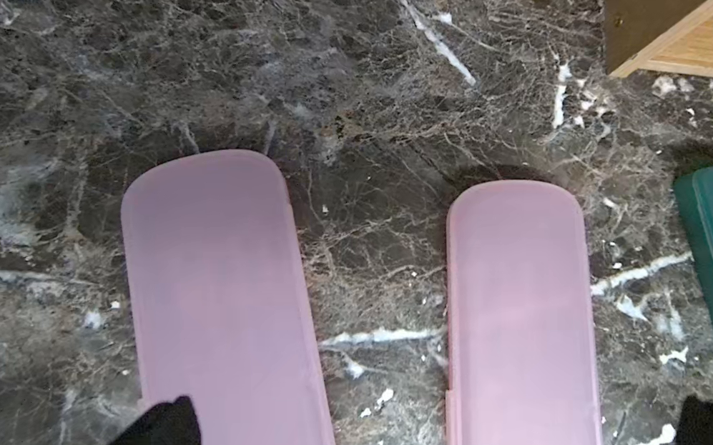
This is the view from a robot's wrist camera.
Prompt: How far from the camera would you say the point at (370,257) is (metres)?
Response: 0.262 metres

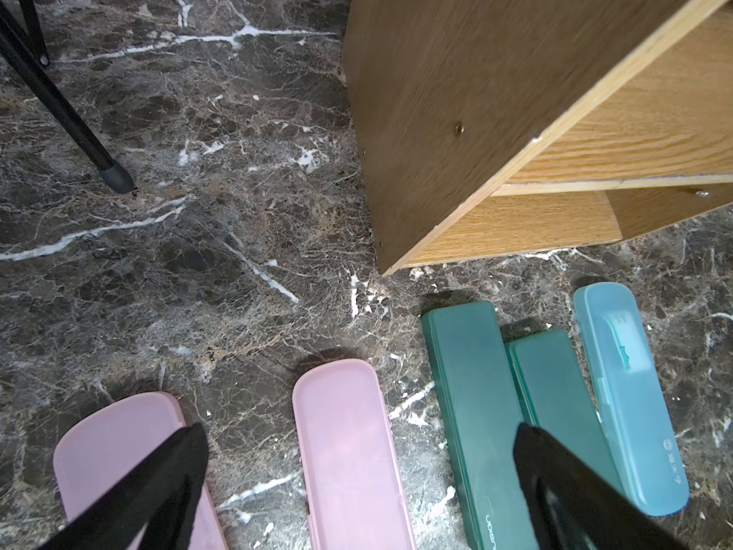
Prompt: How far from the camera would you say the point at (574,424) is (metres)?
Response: 0.291 metres

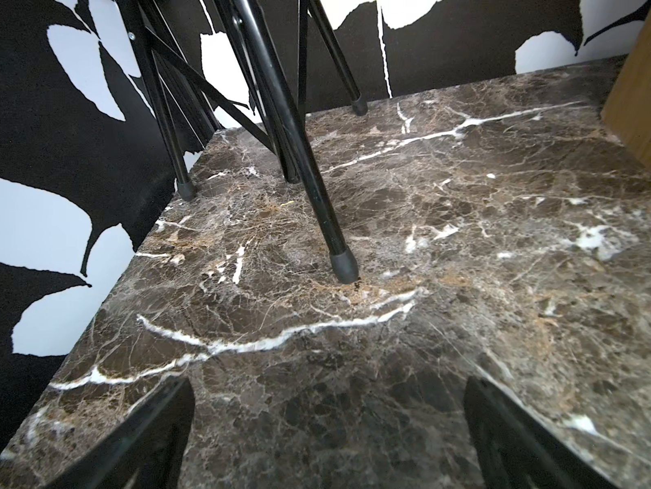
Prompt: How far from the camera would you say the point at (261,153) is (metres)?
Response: 0.361 metres

